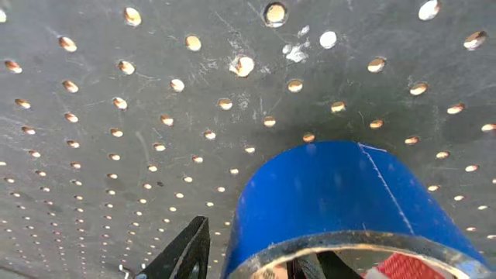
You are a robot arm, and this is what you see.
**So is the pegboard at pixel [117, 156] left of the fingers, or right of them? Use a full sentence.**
To center on the pegboard at pixel [117, 156], the arm must translate left.

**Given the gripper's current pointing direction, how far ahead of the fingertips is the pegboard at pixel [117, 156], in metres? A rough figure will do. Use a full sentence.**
The approach-axis offset between the TCP and the pegboard at pixel [117, 156] is 0.03 m.

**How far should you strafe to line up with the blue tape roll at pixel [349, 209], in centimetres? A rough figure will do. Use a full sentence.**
The lateral move that lines the hand up with the blue tape roll at pixel [349, 209] is 3 cm to the right.

